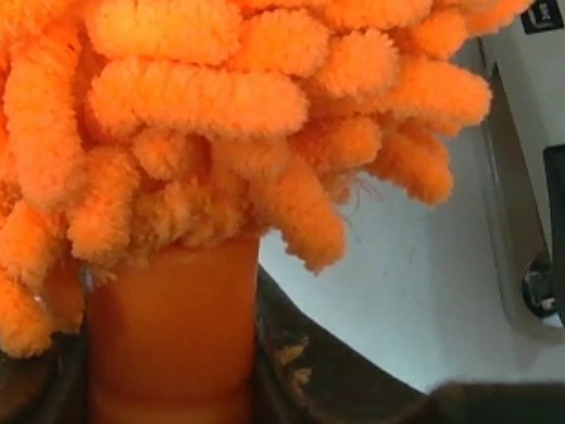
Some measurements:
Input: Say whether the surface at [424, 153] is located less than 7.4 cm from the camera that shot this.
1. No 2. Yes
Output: 1.
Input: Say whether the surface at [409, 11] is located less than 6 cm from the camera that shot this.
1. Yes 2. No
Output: 2.
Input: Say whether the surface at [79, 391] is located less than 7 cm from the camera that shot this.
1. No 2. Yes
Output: 1.
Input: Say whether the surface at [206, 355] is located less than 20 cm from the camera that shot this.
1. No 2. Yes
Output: 2.
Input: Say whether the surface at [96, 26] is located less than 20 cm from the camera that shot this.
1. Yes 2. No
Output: 1.
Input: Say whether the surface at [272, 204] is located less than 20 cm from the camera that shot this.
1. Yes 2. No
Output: 1.
